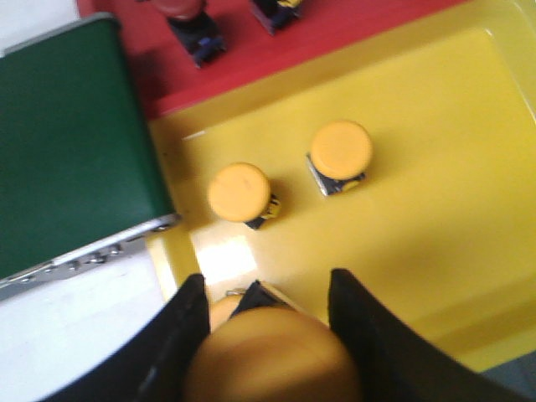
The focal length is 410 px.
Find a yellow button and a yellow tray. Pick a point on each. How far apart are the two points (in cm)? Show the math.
Yellow button: at (341, 148), depth ≈ 25.2 cm
Yellow tray: at (436, 230), depth ≈ 31.1 cm
Gap across the image ≈ 9.9 cm
Depth gap = 31.1 - 25.2 = 5.9 cm
Straight-line distance = sqrt(gap across the image^2 + depth gap^2) = sqrt(9.9^2 + 5.9^2) = 11.5 cm
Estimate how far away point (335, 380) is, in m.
0.082
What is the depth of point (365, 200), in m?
0.318
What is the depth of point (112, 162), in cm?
26.8
